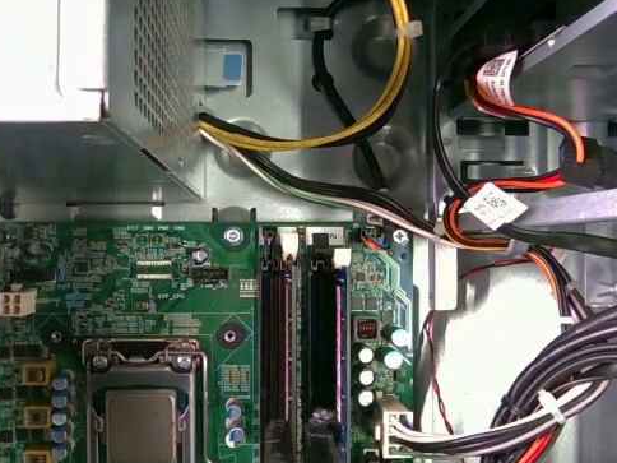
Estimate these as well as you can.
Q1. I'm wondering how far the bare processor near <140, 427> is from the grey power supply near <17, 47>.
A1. approximately 174 mm

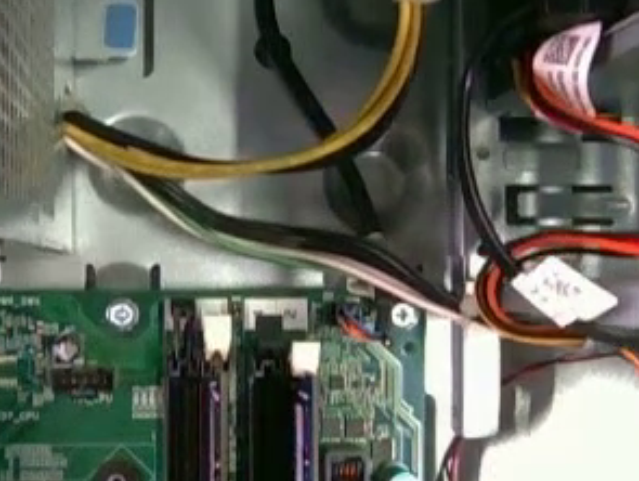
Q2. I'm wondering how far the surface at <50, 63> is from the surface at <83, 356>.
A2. approximately 76 mm

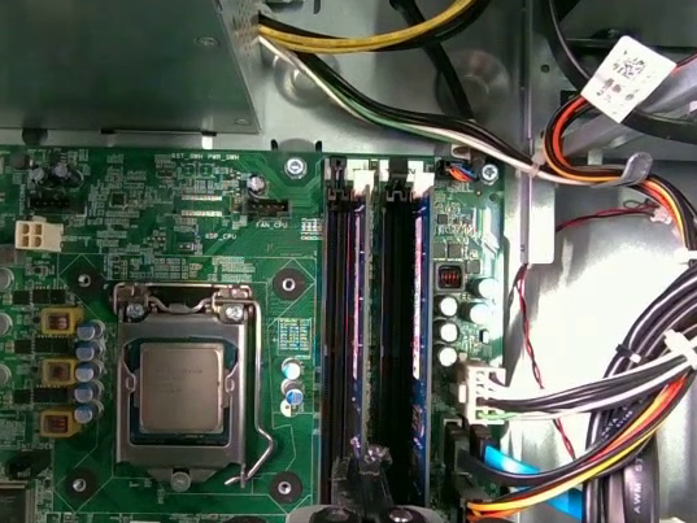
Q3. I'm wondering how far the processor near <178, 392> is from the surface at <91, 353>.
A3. approximately 34 mm

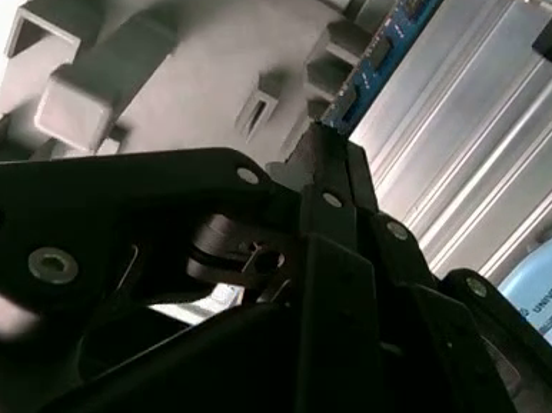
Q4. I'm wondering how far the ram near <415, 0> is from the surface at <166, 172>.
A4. approximately 99 mm

